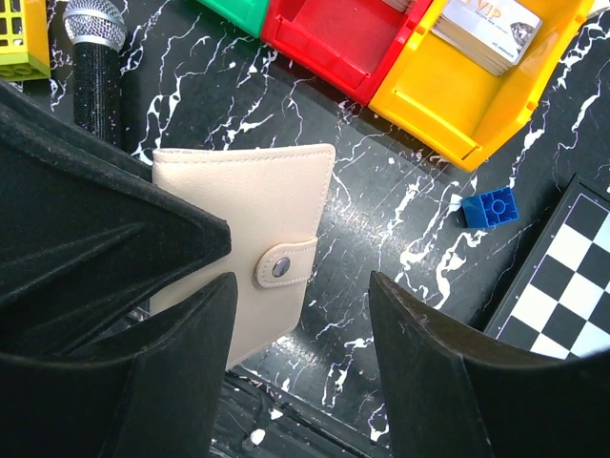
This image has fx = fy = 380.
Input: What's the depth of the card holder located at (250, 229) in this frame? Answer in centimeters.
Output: 14.3 cm
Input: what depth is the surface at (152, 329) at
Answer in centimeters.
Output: 8.7 cm
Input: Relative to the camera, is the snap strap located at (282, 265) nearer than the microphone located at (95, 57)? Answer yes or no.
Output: Yes
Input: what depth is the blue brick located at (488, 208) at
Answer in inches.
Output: 13.9 in
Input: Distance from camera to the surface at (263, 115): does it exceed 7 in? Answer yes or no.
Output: Yes
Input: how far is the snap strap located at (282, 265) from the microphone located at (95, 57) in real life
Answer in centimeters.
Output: 30.0 cm
